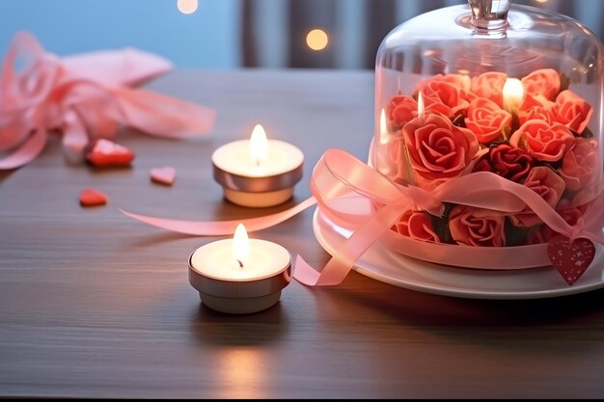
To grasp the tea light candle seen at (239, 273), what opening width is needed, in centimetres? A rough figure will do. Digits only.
4
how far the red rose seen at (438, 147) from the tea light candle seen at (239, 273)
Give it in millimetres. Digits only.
94
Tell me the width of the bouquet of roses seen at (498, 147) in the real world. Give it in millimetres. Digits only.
87
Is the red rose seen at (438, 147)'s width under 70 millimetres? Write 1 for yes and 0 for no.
1
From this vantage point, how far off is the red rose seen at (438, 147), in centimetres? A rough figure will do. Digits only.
57
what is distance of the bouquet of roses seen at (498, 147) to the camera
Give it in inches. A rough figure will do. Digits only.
22
